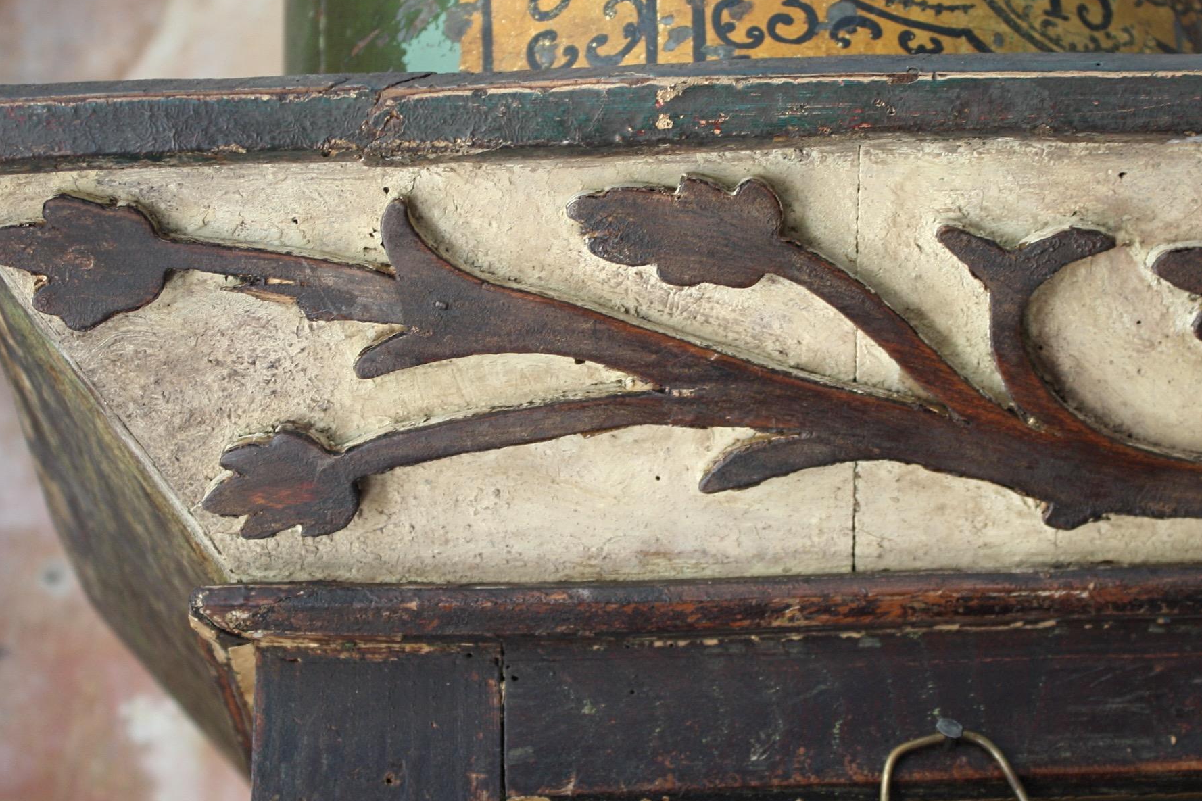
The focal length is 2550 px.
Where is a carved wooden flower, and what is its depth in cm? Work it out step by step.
Position in the image: (687, 230)
Edges: (568, 215), (790, 245)
Apparent size = √((790 − 568)² + (245 − 215)²) = 224 px
Real size ≈ 6.4 cm
Depth = focal length × real size ÷ apparent size = 2550 × 6.4 ÷ 224 = 72.9 cm
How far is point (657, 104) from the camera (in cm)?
71.9
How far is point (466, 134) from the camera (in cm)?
72.6
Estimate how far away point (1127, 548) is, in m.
0.771
